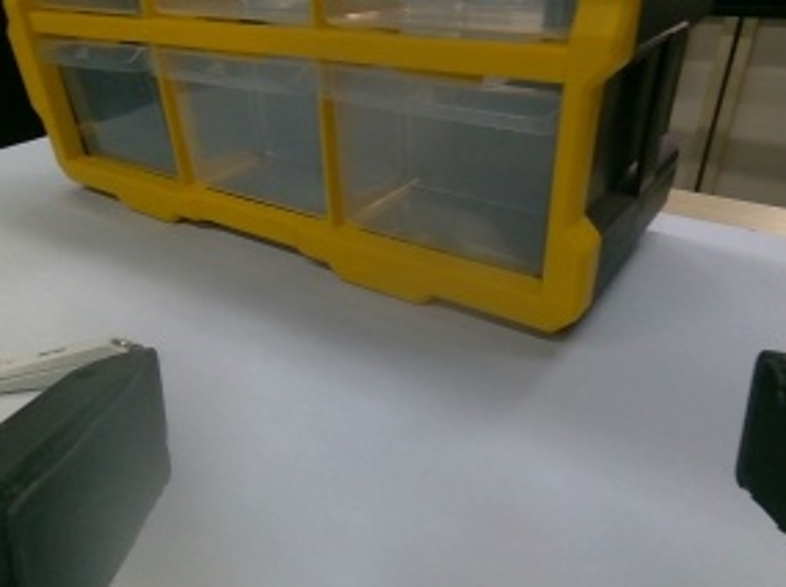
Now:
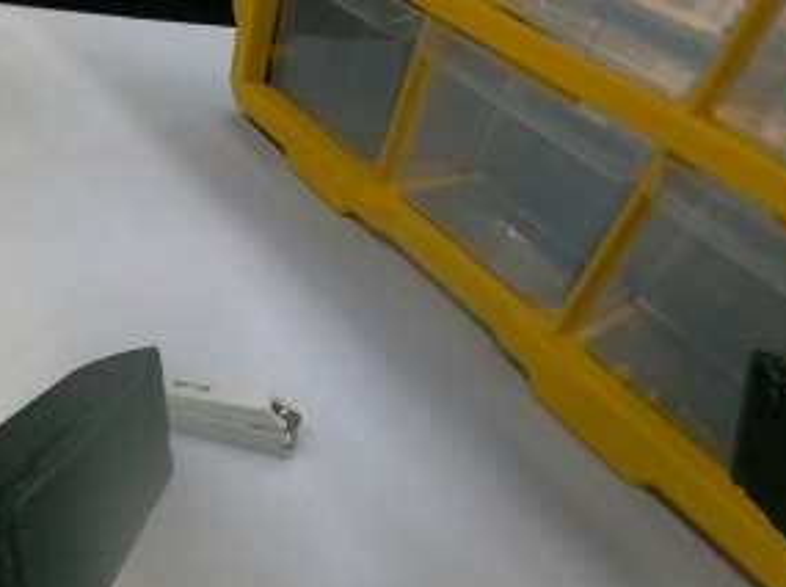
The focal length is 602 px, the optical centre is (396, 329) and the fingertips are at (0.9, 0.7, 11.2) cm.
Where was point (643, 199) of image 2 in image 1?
[326, 100]
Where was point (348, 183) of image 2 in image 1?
[165, 196]
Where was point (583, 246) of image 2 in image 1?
[321, 155]
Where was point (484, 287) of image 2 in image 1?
[280, 221]
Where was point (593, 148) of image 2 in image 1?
[276, 81]
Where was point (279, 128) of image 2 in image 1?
[108, 182]
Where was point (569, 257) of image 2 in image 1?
[317, 169]
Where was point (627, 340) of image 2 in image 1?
[402, 212]
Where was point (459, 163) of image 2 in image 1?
[253, 149]
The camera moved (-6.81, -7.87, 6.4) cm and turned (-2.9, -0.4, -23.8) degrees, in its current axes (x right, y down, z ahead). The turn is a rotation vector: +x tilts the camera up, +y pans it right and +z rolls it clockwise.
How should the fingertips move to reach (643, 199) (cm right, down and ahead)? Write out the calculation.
Match in image 1: (326, 100)
Lens distortion: small
Without the rotation = (326, 100) rotated by (2.9, 0.4, 23.8) degrees = (435, 57)
Disparity in x = 435 − 643 = -208 px
Pixels from centre = 435 − 396 = 39 px
Depth = (focal length × move right − pixels from centre × move ahead) ÷ disparity = (602 × (-6.81) − 39 × 6.4) ÷ (-208) = (-4099.62 − 249.6) ÷ (-208) = -4349.22 ÷ (-208) = 20.9 cm
Right of the camera = (x − centre x) × depth ÷ focal length = (643 − 396) × 20.9 ÷ 602 = 8.6 cm
Down from the camera = (y − centre y) × depth ÷ focal length = (199 − 329) × 20.9 ÷ 602 = -4.5 cm
Offset = (right, down, depth) − fingertips = (8.6, -4.5, 20.9) − (0.9, 0.7, 11.2) = (7.7, -5.2, 9.7) cm
Between the fingers? no
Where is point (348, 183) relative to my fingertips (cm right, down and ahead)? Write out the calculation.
Match in image 1: (165, 196)
Lens distortion: small
Without the rotation = (165, 196) rotated by (2.9, 0.4, 23.8) degrees = (247, 82)
Disparity in x = 247 − 348 = -101 px
Pixels from centre = 247 − 396 = -149 px
Depth = (focal length × move right − pixels from centre × move ahead) ÷ disparity = (602 × (-6.81) − (-149) × 6.4) ÷ (-101) = (-4099.62 − (-953.6)) ÷ (-101) = -3146.02 ÷ (-101) = 31.1 cm
Right of the camera = (x − centre x) × depth ÷ focal length = (348 − 396) × 31.1 ÷ 602 = -2.5 cm
Down from the camera = (y − centre y) × depth ÷ focal length = (183 − 329) × 31.1 ÷ 602 = -7.5 cm
Offset = (right, down, depth) − fingertips = (-2.5, -7.5, 31.1) − (0.9, 0.7, 11.2) = (-3.4, -8.2, 19.9) cm
Between the fingers? no
